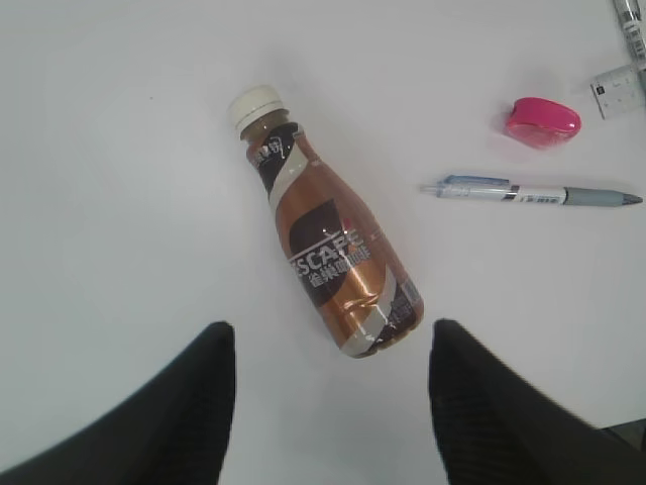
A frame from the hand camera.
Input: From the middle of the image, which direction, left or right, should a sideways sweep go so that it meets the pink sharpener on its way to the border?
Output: right
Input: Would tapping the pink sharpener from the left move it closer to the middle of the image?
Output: no
